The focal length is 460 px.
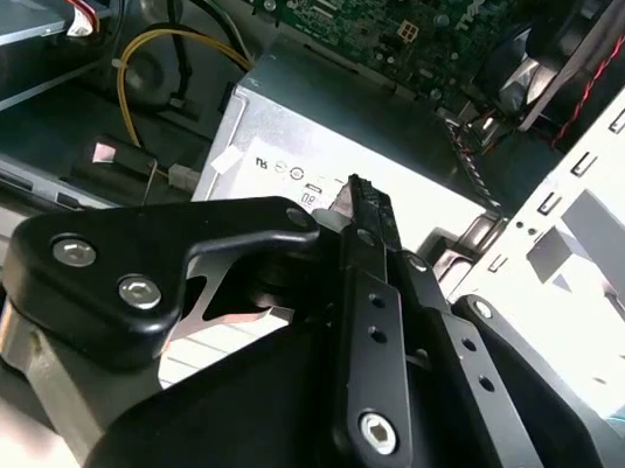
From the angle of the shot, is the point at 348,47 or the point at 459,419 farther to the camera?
the point at 348,47

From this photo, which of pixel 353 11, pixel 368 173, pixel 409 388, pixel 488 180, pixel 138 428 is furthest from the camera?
pixel 353 11

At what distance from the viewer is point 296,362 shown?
8.1cm

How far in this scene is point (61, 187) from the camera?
0.728 ft

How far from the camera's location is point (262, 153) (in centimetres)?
21.5

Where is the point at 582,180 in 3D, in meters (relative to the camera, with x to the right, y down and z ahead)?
(0.117, -0.023, 0.195)

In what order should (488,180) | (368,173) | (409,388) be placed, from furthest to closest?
(488,180), (368,173), (409,388)

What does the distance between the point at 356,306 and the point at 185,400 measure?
0.036 m

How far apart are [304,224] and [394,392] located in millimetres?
56

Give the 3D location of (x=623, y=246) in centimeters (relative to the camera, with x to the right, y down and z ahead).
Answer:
(20.5, 0.8, 29.6)

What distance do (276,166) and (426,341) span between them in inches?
5.47

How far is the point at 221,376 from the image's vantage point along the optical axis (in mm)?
72

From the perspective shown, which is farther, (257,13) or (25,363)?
(257,13)

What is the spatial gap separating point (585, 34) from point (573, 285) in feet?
1.029

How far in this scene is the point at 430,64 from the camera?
12.69 inches

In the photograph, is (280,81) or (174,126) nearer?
(280,81)

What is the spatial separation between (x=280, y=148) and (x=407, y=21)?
6.34 inches

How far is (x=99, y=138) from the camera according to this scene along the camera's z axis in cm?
22.0

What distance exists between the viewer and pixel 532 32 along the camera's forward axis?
0.228m

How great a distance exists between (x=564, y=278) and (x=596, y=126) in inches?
10.49

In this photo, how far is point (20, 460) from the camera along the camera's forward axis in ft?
1.331

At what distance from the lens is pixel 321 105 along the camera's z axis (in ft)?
0.762

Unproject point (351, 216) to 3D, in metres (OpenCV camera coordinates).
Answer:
(0.012, -0.005, 0.140)
